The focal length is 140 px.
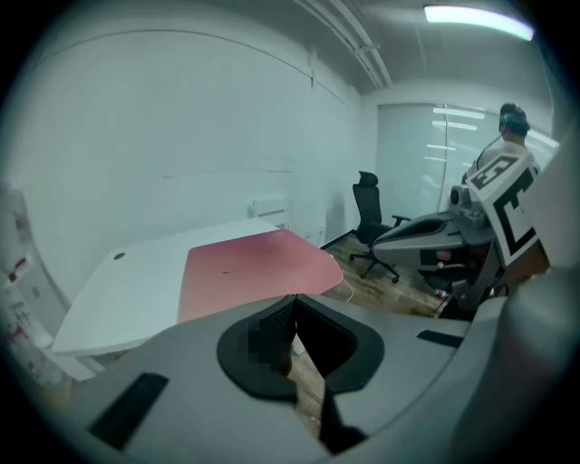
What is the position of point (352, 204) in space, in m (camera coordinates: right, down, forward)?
(0.996, -0.427, 2.094)

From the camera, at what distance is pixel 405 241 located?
0.12m

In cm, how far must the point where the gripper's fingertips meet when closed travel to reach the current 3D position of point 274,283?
22.4

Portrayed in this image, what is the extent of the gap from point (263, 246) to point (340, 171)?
5.276ft

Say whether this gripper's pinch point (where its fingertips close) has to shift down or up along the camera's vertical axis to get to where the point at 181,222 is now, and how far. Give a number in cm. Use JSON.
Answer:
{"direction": "up", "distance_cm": 10.2}

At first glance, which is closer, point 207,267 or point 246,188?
point 207,267

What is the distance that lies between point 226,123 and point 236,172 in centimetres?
33.2

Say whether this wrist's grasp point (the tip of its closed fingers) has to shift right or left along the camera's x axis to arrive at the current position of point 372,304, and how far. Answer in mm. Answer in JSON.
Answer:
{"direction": "right", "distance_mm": 713}

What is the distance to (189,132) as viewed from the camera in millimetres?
579

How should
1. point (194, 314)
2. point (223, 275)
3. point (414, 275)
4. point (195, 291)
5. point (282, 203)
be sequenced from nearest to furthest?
point (194, 314) → point (195, 291) → point (223, 275) → point (282, 203) → point (414, 275)

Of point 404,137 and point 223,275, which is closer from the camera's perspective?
point 223,275

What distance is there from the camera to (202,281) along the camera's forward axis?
12.00 inches

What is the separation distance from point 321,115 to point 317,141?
0.32 metres

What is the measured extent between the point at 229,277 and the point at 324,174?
1466mm

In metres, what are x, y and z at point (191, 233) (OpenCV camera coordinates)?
(-0.517, 0.015, 0.624)

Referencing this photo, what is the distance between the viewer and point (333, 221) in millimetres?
1878

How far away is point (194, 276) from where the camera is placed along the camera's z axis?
1.042ft

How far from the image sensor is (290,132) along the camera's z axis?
1.02 meters

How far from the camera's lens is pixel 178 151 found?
1.883 feet

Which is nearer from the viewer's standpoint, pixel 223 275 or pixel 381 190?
pixel 223 275

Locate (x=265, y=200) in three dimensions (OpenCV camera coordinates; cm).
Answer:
(-18.9, -22.8, 102.1)

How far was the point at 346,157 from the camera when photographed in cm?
166.0

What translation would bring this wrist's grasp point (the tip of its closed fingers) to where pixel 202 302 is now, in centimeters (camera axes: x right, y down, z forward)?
(-19.8, 10.2, 13.6)

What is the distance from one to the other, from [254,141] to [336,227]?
1581mm

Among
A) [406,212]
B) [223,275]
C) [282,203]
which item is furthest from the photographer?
[406,212]

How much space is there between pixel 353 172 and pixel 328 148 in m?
0.74

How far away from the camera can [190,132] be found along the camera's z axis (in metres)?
0.58
